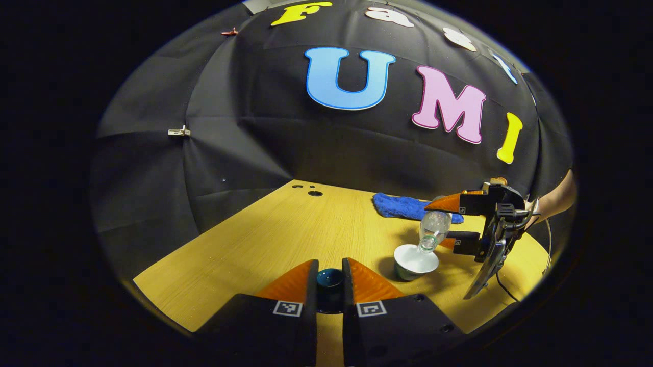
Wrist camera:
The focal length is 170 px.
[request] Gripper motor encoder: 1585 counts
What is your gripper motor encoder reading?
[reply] My gripper motor encoder reads 1585 counts.
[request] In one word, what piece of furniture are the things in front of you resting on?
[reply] Table
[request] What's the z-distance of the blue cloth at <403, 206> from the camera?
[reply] 487 mm
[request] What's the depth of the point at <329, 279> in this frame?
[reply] 107 mm
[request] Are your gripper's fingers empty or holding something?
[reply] They are holding a small dark teal cup-like object.
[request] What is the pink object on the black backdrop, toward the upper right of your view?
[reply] It is a large pink letter M.
